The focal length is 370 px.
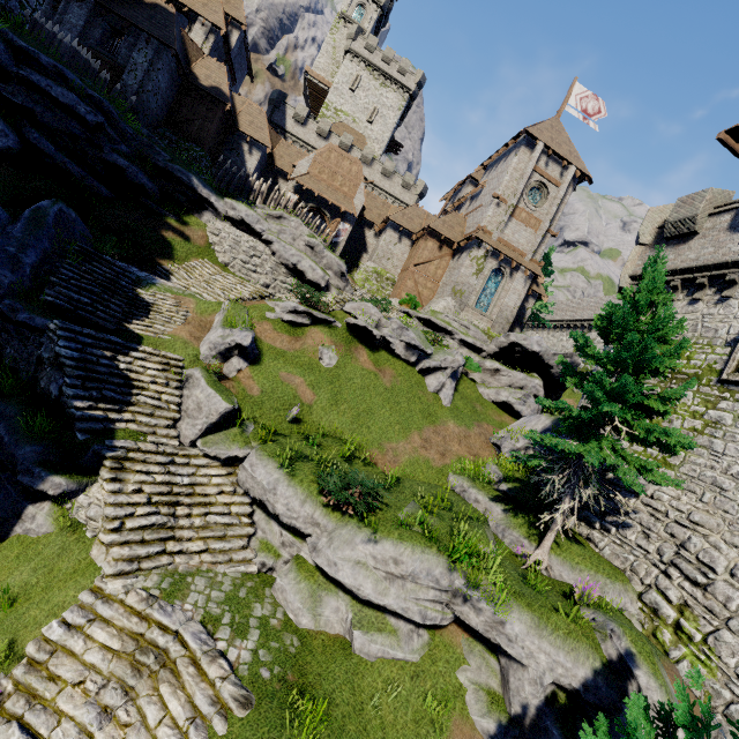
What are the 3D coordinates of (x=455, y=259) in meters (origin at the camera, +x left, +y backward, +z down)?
(-7.36, -31.59, -9.43)

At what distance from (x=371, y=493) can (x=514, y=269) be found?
1011 inches

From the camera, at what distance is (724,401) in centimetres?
1200

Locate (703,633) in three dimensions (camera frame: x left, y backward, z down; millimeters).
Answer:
(-8644, -9555, 6823)

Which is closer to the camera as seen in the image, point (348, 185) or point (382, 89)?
point (348, 185)

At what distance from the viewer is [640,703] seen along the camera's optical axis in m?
4.29

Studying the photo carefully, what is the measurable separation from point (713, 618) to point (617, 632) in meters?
3.74

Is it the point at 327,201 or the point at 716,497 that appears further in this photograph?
the point at 327,201

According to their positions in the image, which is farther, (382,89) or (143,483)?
(382,89)

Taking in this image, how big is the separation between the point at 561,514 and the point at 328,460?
7362mm

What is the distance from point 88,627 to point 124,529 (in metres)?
2.09

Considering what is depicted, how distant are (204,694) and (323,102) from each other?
6363 centimetres

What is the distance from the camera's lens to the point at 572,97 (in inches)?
1286

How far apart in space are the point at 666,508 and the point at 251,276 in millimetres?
23117

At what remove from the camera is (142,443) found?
10852mm

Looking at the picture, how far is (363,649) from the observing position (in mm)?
8336

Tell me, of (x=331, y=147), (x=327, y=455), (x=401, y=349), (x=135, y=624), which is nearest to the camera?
(x=135, y=624)

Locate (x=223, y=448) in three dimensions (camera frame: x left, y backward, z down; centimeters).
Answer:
(465, -1177, 252)

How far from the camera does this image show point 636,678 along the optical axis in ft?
24.4

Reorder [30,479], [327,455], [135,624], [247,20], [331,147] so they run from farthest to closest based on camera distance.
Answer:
1. [247,20]
2. [331,147]
3. [327,455]
4. [30,479]
5. [135,624]

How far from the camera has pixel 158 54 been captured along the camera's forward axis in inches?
917

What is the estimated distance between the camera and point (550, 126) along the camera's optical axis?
3088cm

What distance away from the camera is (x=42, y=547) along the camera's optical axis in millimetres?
8586
